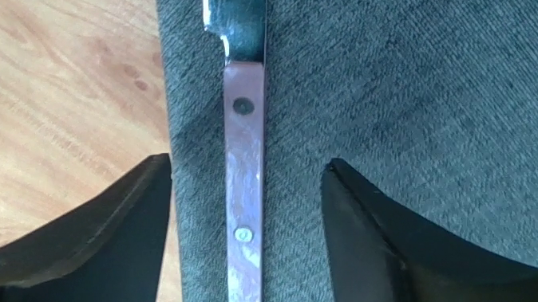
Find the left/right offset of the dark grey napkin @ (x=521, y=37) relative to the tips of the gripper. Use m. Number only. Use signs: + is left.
-0.072
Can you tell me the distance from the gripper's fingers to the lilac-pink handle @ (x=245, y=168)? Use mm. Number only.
10
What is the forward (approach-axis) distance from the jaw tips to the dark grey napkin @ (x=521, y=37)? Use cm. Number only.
1.7
